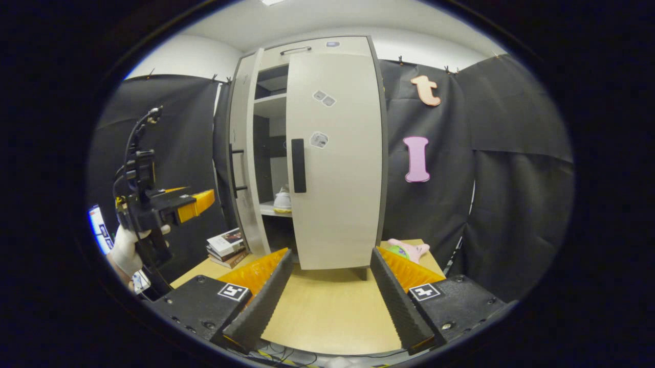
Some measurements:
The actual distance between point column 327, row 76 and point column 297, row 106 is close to 0.11 m.
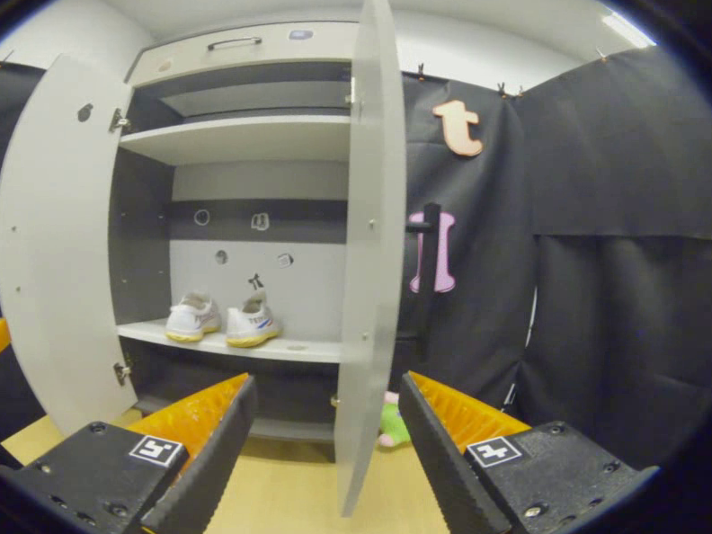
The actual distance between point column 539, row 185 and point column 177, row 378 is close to 1.21 m.
